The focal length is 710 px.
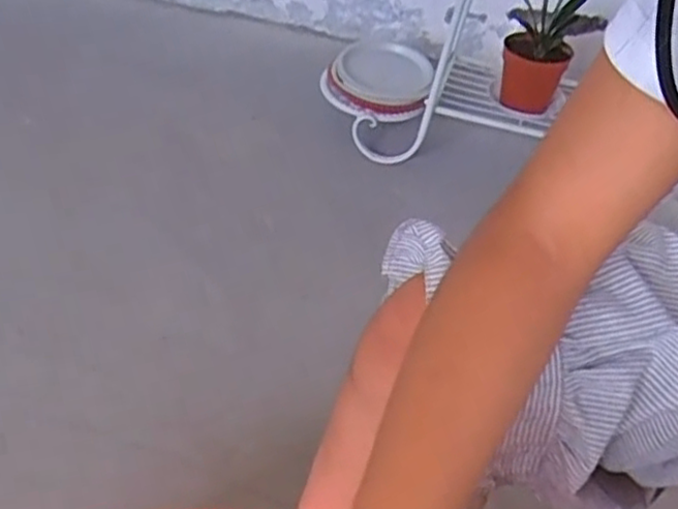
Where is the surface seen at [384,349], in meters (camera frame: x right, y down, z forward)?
(0.027, 0.055, 0.413)

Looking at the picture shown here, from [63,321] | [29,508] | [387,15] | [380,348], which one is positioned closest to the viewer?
[380,348]

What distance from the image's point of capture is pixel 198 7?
1.552 metres

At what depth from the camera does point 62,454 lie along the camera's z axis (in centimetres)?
83.9

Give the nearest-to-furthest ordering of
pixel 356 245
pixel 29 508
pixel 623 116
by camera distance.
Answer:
pixel 623 116 < pixel 29 508 < pixel 356 245

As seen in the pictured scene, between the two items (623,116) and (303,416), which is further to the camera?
(303,416)

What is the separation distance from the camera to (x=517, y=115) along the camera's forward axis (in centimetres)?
116.3

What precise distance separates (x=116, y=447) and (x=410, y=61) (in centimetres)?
81.5

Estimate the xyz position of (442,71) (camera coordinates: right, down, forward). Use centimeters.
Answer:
(17.1, -30.1, 117.2)

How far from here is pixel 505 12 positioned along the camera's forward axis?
1.453 meters

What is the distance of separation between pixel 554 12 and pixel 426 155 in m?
0.308

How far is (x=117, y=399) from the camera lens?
91.7 centimetres

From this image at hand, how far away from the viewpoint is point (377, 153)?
1241 mm

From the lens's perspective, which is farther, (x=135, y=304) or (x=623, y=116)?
(x=135, y=304)

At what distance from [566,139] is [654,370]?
0.533ft

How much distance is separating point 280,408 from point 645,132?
679mm

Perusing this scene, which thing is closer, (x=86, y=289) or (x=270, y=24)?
(x=86, y=289)

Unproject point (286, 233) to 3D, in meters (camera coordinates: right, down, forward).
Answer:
(-0.084, -0.034, 1.152)

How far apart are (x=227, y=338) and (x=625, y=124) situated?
822 mm

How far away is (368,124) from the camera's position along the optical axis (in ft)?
3.993

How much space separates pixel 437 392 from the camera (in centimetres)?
30.6

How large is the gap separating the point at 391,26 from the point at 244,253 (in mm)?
644

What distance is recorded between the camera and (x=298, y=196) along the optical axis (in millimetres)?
1242
